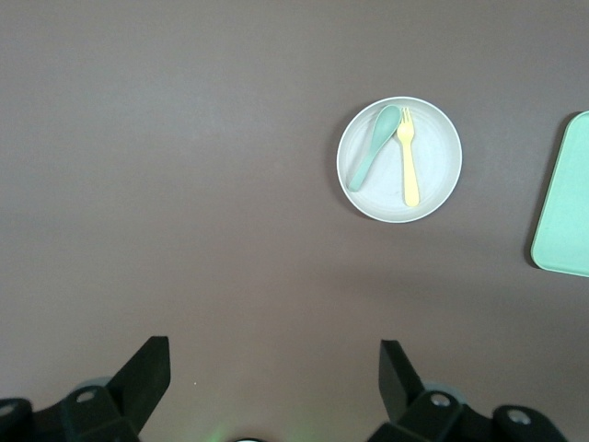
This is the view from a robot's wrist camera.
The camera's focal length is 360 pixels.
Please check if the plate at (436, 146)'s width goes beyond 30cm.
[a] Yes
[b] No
[b]
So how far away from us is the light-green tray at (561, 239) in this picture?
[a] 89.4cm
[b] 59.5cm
[b]
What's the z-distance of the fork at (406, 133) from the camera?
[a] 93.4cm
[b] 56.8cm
[b]
